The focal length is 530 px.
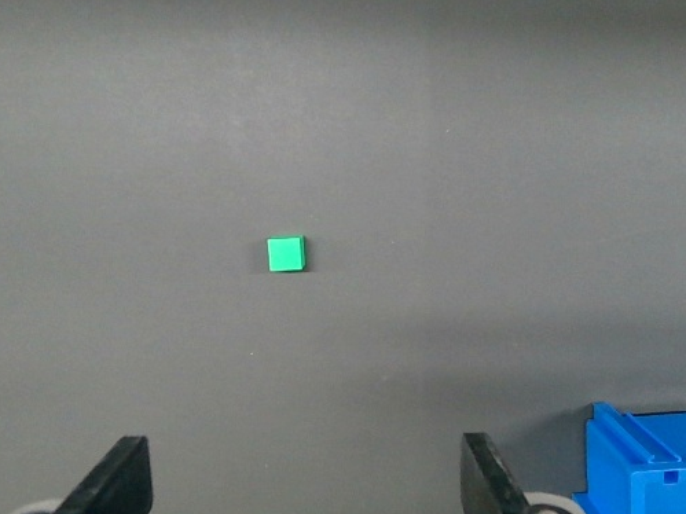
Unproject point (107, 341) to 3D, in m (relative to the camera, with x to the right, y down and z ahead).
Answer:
(-0.283, 0.102, 0.635)

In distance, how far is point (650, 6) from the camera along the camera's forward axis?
0.563m

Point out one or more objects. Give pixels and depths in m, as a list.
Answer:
- green cube (285,256): 0.579 m

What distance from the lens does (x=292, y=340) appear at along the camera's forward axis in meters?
0.628

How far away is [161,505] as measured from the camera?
66.4 cm

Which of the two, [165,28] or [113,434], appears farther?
[113,434]

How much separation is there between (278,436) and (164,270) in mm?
243

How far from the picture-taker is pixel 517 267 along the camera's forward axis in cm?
60.6

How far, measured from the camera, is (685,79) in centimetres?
57.2

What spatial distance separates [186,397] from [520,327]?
40.7cm

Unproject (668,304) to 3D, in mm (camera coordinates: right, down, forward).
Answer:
(373, 54, 606)

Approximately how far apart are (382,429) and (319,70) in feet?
1.383

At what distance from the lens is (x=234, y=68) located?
23.07 inches

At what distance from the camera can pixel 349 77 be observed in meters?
0.584

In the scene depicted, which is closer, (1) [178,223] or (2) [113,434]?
(1) [178,223]

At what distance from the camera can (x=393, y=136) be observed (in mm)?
591

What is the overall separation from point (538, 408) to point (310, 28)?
507mm
